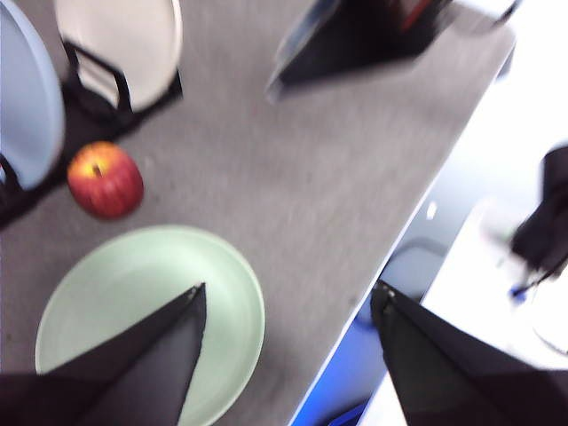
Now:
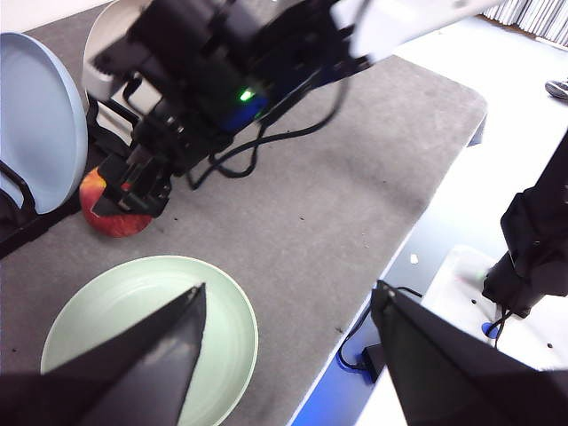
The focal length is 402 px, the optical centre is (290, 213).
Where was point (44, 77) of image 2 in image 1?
[8, 35]
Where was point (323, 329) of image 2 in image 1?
[335, 302]
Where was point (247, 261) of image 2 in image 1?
[251, 230]
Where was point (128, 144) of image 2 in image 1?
[115, 105]
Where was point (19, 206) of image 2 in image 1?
[3, 181]
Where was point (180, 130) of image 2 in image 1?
moved
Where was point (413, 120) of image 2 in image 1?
[433, 57]
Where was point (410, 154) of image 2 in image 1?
[430, 98]
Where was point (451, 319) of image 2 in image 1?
[475, 285]
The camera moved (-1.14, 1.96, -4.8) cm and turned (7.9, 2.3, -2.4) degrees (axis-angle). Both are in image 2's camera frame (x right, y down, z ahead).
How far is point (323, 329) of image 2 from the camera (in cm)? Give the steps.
In image 1: (335, 302)
Lens distortion: small
Corrected for the turn = (335, 302) rotated by (-7.9, -2.3, 2.4) degrees = (315, 363)
Disparity in y = 363 - 329 = 34 px
Pixels from centre = 363 - 213 = 150 px
Depth = (focal length * move down - pixels from centre * move ahead) / disparity = (402 * 1.96 - 150 * (-4.8)) / 34 = (787.92 - (-720)) / 34 = 1507.92 / 34 = 44.4 cm
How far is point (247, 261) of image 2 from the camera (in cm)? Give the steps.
In image 1: (251, 230)
Lens distortion: small
Corrected for the turn = (251, 230) rotated by (-7.9, -2.3, 2.4) degrees = (232, 284)
Disparity in y = 284 - 261 = 23 px
Pixels from centre = 284 - 213 = 71 px
Depth = (focal length * move down - pixels from centre * move ahead) / disparity = (402 * 1.96 - 71 * (-4.8)) / 23 = (787.92 - (-340.8)) / 23 = 1128.72 / 23 = 49.1 cm
